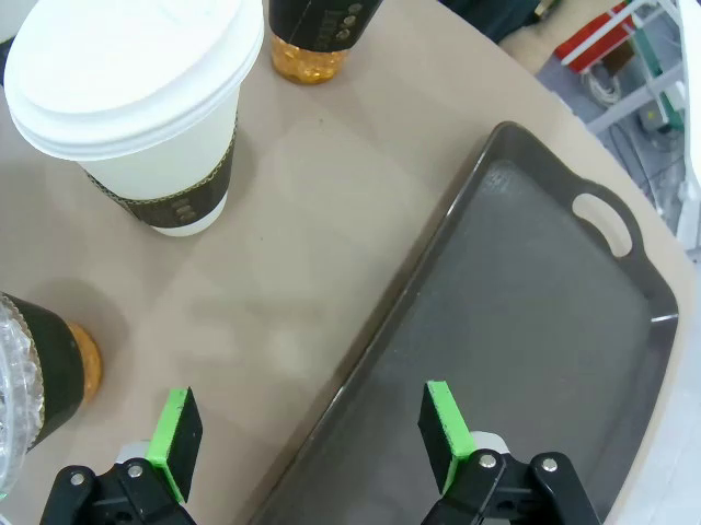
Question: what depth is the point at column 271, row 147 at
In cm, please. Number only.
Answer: 25.8

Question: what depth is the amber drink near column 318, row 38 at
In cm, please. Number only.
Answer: 21.4

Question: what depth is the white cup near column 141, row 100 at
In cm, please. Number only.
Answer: 8.3

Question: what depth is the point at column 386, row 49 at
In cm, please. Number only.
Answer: 29.9

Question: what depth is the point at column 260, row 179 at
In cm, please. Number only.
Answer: 25.3

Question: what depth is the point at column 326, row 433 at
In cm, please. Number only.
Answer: 23.3

